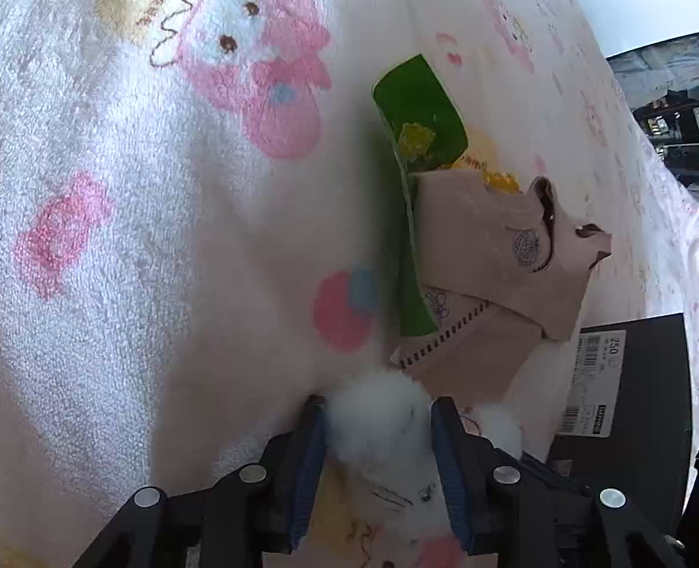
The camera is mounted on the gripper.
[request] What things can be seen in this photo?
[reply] Patterned blanket, green packet, pinkish-beige fabric-like item, fluffy white object, black box with a label, gripper fingers
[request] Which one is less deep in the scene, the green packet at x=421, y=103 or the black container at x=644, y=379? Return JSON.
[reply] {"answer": "green packet"}
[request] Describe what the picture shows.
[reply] A dark two-fingered gripper is at a fluffy white object on a soft, pink-patterned blanket, with a green packet, a pinkish-beige item and a labelled black box nearby.
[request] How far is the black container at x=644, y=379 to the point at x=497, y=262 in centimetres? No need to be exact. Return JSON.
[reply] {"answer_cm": 20}
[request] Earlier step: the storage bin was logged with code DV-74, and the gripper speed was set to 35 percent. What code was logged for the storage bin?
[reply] The storage bin was logged with code DV-74.
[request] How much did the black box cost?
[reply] I can't tell the price of the black box from the photo.
